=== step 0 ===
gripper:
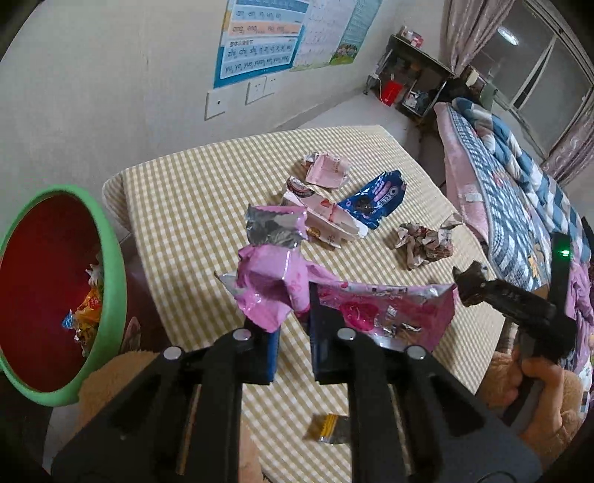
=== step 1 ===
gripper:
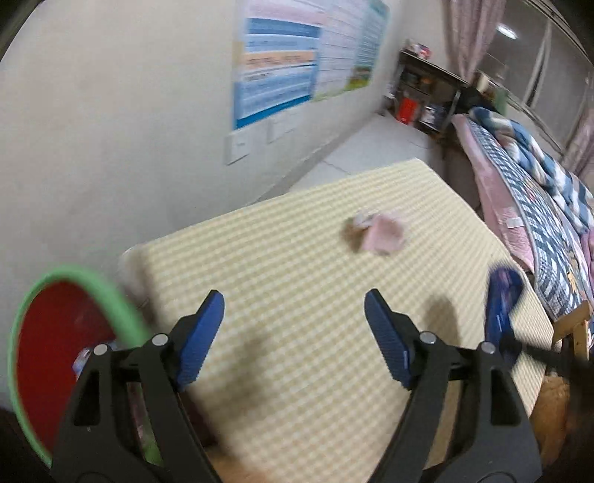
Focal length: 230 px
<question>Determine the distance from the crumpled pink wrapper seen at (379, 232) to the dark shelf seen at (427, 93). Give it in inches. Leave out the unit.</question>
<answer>94.0</answer>
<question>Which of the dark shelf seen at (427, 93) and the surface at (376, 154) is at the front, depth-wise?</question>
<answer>surface at (376, 154)</answer>
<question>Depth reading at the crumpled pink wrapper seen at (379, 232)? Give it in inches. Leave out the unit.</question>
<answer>10.3</answer>
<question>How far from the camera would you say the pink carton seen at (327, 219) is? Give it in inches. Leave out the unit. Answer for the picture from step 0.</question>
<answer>9.9</answer>
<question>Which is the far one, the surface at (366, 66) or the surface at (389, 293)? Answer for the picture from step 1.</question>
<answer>surface at (366, 66)</answer>
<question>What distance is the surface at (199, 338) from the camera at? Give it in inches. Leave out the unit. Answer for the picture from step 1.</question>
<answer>3.1</answer>
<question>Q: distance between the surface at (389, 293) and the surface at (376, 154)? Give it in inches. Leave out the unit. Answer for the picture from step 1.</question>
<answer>53.7</answer>
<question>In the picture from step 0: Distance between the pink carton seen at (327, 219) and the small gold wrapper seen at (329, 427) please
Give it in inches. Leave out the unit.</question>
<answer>8.4</answer>
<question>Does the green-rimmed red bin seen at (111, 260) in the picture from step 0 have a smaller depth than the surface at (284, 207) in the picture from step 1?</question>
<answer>Yes</answer>
